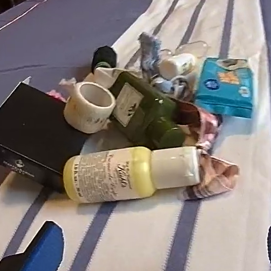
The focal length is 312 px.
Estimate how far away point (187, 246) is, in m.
0.156
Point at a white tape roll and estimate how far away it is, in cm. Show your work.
Pixel: (91, 107)
Edges: (69, 97), (108, 117)
Size in pixels = sqrt((108 - 69)^2 + (117 - 97)^2) = 44 px
Actual size: about 3.2 cm
Distance = focal length * actual size / size in pixels = 312 * 3.2 / 44 = 22.7 cm
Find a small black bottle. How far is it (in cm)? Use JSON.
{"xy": [104, 57], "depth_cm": 32.6}
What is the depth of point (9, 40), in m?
0.542
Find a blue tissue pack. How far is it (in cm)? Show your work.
Pixel: (227, 87)
Edges: (197, 84), (254, 89)
Size in pixels = sqrt((254 - 197)^2 + (89 - 84)^2) = 57 px
Actual size: about 4.3 cm
Distance = focal length * actual size / size in pixels = 312 * 4.3 / 57 = 23.5 cm
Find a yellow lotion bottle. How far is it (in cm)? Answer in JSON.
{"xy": [131, 173], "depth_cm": 17.4}
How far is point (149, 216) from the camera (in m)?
0.177
